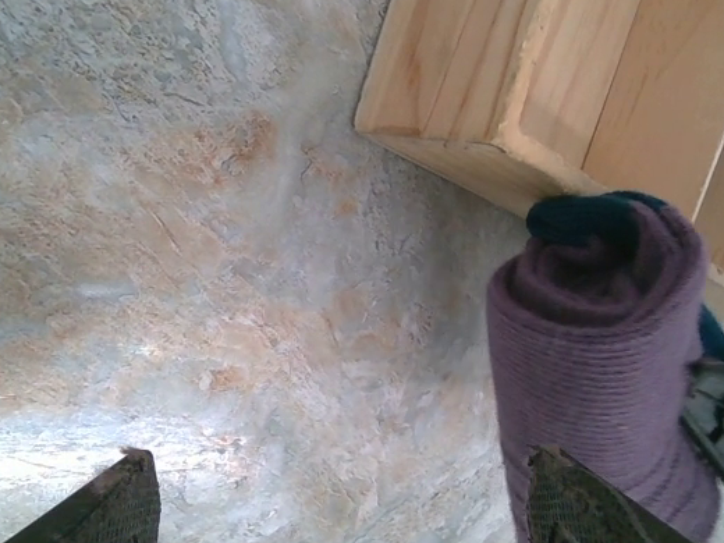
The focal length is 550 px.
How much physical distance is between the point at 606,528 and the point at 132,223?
10.7 cm

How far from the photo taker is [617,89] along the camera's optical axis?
21.5cm

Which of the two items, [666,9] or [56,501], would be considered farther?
[666,9]

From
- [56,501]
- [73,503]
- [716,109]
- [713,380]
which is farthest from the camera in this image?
[716,109]

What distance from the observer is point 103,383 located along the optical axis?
0.409ft

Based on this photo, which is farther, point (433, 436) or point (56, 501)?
point (433, 436)

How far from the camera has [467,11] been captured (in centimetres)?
12.7

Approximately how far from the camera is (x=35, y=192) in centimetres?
10.7

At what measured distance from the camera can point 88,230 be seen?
11.5 centimetres

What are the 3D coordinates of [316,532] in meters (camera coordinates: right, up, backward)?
(-0.015, -0.089, -0.182)

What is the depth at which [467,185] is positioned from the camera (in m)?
0.18

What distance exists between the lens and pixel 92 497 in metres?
0.07

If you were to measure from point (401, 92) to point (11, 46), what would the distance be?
0.08 m

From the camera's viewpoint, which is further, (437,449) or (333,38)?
(437,449)

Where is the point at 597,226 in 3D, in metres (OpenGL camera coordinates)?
(0.056, 0.011, -0.132)

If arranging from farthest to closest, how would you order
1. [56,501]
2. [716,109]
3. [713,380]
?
[716,109] → [713,380] → [56,501]

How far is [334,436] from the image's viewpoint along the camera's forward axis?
177 mm

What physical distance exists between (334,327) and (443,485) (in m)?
0.10

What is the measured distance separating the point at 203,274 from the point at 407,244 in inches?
2.71

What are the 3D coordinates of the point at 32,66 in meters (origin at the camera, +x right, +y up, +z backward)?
(-0.063, 0.039, -0.102)

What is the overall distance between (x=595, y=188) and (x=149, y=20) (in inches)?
4.45

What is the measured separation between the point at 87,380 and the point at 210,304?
34 mm

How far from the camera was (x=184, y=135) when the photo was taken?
12.4 cm
